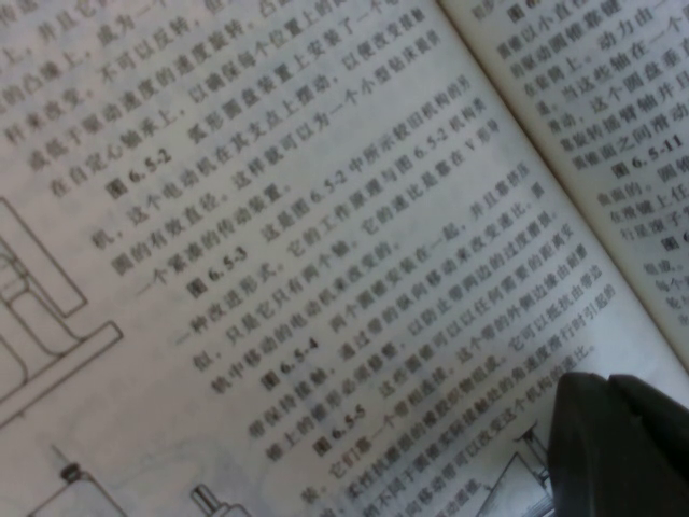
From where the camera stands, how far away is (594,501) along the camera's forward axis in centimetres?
7.6

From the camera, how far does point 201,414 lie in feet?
0.326

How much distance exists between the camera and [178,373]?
0.323 feet

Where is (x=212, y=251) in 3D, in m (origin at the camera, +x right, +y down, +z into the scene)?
(-0.020, -0.003, 0.100)

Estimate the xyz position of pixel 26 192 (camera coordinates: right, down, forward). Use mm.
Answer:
(-44, -11, 93)

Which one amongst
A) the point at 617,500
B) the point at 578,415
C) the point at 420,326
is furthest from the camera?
the point at 420,326

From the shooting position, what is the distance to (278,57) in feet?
0.340

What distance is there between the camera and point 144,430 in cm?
9.7

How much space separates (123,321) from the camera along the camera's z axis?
0.096 metres

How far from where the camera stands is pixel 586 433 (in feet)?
0.302

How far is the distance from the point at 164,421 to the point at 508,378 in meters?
0.073

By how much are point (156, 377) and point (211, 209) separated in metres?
0.027

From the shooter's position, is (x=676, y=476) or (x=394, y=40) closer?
(x=676, y=476)

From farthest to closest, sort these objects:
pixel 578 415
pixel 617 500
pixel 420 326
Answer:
pixel 420 326 > pixel 578 415 > pixel 617 500

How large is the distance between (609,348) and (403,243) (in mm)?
55

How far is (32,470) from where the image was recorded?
9.3 cm

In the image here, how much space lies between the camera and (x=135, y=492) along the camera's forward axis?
0.317ft

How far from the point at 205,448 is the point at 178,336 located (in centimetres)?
1.8

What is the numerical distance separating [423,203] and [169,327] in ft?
0.189

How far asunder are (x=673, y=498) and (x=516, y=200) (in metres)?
0.075

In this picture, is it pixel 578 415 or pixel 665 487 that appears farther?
pixel 578 415

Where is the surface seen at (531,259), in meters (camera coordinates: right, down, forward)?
(0.041, -0.002, 0.139)

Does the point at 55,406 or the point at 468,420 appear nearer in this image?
the point at 55,406
